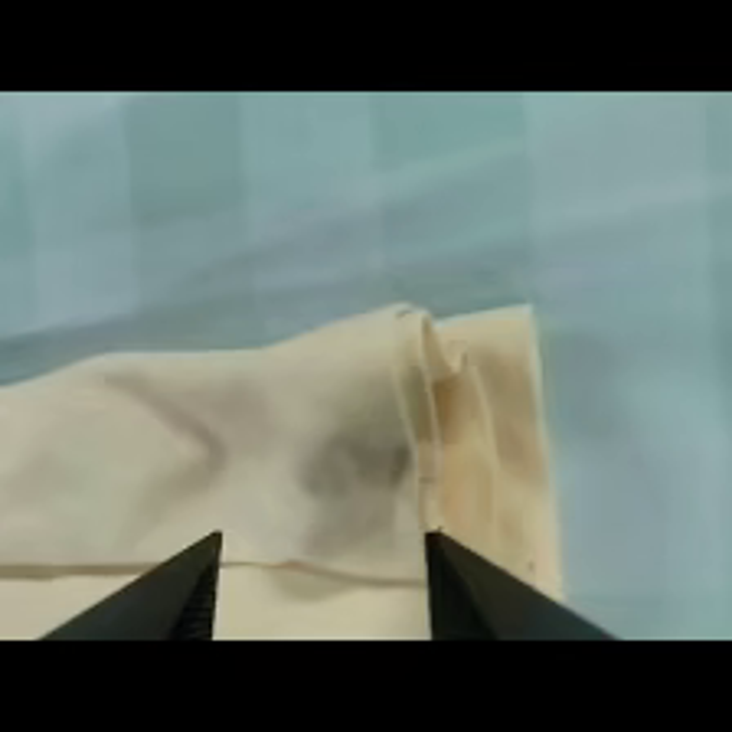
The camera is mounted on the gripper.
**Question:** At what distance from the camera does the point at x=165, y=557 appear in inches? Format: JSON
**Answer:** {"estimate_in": 9.7}

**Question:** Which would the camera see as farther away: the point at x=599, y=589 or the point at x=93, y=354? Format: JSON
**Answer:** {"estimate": "point at x=93, y=354"}

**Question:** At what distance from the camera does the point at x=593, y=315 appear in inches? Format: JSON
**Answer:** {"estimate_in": 7.4}

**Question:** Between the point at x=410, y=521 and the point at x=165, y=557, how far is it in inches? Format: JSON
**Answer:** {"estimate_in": 3.3}

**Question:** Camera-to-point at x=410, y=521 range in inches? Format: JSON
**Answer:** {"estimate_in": 8.5}

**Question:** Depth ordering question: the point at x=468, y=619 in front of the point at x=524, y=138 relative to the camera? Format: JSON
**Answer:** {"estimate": true}

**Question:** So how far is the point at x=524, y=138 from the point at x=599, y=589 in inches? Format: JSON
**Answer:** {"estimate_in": 4.6}

